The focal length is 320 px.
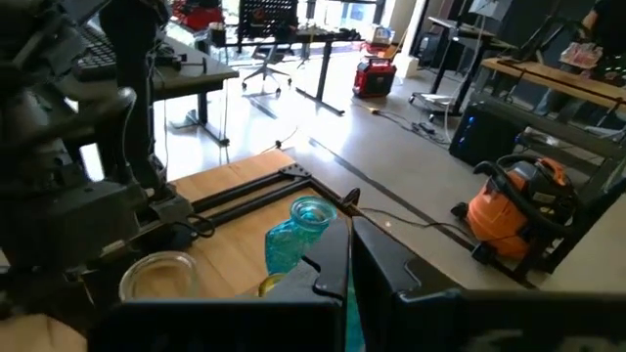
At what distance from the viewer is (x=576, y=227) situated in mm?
1594

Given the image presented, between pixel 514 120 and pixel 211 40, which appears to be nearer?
pixel 211 40

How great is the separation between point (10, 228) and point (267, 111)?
9.951 feet

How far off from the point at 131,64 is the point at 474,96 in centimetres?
308.1

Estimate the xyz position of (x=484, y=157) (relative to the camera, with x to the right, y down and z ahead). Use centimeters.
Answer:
(147.9, -16.2, 282.6)

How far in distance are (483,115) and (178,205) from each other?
116.50 inches

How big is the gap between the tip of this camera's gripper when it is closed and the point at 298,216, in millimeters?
205

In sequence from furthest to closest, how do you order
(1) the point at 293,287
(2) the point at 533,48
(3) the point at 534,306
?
(2) the point at 533,48
(1) the point at 293,287
(3) the point at 534,306

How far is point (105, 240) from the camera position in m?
0.19

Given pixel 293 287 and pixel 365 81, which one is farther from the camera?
pixel 365 81

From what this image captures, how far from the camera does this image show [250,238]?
629 millimetres

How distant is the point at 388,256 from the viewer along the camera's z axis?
0.243ft

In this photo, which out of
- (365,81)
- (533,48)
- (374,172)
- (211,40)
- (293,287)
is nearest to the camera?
(293,287)

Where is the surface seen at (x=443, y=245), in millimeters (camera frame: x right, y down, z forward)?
(767, 432, 1954)

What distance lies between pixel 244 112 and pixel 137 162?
2.67 meters

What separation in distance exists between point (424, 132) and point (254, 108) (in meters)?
1.77

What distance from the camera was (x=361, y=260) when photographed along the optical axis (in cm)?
8.4

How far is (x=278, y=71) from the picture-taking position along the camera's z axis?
3.57 meters

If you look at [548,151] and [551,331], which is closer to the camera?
[551,331]

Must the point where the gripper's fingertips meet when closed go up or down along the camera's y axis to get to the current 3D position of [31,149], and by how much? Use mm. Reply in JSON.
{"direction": "up", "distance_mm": 36}

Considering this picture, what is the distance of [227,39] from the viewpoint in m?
2.14

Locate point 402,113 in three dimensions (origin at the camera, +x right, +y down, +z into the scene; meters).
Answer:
(0.962, -0.719, 3.671)

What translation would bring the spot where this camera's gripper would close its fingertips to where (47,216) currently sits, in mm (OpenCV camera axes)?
(-166, 5, 70)

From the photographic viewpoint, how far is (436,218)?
7.140 ft

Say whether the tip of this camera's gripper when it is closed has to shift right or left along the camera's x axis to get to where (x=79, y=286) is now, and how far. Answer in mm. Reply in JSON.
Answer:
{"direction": "left", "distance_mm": 172}

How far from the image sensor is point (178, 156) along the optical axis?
2.26 meters

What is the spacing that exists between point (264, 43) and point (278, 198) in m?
1.87
